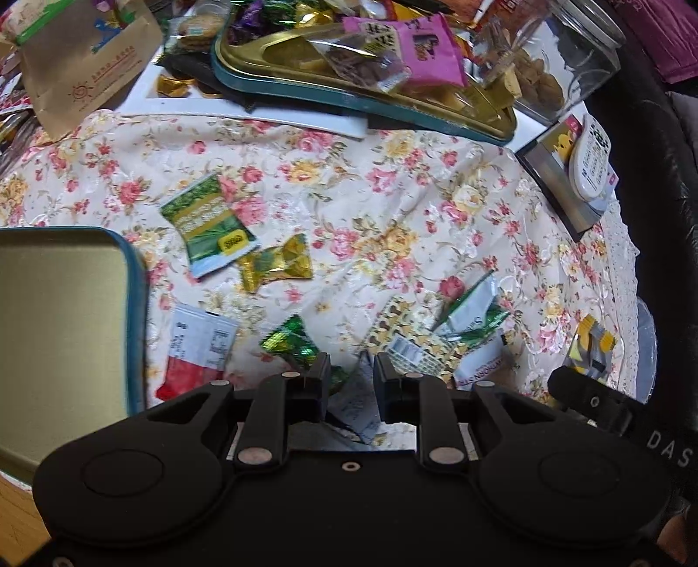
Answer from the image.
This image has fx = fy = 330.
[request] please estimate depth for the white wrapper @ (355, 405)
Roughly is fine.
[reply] 9 inches
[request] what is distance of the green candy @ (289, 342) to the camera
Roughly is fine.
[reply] 8 inches
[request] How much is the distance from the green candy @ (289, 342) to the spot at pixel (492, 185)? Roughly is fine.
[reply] 9 inches
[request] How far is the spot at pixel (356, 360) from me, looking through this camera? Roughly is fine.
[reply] 9 inches
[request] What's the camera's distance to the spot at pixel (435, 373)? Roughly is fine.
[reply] 9 inches
